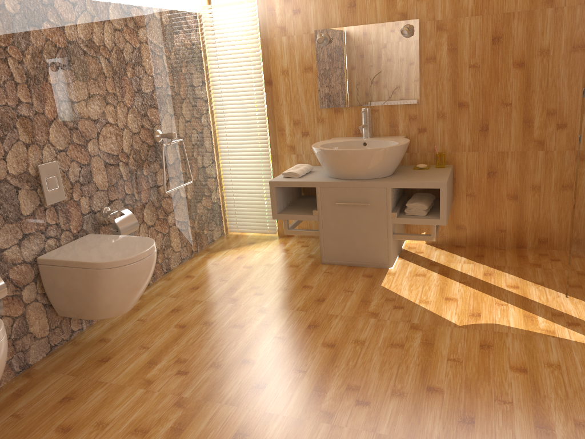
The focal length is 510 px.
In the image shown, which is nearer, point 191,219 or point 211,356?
point 211,356

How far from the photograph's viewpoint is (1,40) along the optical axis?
222cm

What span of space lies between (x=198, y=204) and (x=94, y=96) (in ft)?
3.99

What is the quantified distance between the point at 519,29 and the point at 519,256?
1.40 meters

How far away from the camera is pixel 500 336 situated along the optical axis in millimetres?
2375

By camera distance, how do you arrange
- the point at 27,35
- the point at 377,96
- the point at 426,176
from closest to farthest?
the point at 27,35, the point at 426,176, the point at 377,96

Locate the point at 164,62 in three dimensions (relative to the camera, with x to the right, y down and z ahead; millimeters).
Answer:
(-839, -1025, 3313)

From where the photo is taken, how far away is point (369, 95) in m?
3.45

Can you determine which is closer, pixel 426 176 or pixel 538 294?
pixel 538 294

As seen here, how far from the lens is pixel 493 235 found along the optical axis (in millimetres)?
3440

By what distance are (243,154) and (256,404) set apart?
2290 millimetres

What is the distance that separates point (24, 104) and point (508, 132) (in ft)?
9.03

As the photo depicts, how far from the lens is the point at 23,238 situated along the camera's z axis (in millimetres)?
2357

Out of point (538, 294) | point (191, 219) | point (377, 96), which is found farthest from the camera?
point (191, 219)

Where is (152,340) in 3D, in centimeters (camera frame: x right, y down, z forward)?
(-72, 62, 260)

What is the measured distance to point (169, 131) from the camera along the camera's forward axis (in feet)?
11.1

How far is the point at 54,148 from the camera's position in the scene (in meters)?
2.51

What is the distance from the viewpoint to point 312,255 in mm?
3586

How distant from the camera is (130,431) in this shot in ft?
6.38

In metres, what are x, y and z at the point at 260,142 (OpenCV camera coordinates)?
(-0.24, -0.58, 3.85)

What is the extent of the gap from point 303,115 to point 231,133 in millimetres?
619

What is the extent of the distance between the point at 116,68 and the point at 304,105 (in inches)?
52.1
